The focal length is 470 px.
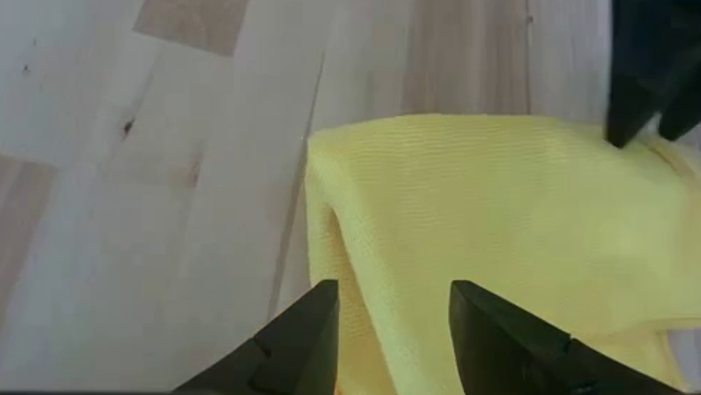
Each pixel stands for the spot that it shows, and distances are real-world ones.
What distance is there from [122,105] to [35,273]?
7.8cm

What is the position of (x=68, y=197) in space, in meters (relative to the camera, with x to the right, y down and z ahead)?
(-0.112, 0.000, 0.183)

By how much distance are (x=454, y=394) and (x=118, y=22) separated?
218mm

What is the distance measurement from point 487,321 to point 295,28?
203mm

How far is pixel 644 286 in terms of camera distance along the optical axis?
22.4cm

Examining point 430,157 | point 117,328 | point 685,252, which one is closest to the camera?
point 117,328

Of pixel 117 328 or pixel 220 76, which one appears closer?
pixel 117 328

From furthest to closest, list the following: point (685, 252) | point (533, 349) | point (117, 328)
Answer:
point (685, 252)
point (117, 328)
point (533, 349)

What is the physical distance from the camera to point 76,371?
162mm

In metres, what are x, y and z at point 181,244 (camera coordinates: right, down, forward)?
(-0.069, 0.019, 0.188)

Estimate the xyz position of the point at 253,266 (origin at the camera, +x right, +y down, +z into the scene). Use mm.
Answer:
(-40, 29, 193)

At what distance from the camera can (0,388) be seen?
0.154 metres

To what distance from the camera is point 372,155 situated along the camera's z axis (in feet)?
0.633

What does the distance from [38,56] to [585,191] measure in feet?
0.836

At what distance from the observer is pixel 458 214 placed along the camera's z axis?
0.669 feet

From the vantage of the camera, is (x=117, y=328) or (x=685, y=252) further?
(x=685, y=252)

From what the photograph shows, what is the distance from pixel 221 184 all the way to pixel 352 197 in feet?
0.193

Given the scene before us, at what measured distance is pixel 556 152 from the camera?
0.222 metres

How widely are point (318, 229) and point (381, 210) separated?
0.090 ft

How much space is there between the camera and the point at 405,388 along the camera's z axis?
16.7cm

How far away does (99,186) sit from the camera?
0.618 ft

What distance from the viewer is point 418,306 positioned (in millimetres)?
184
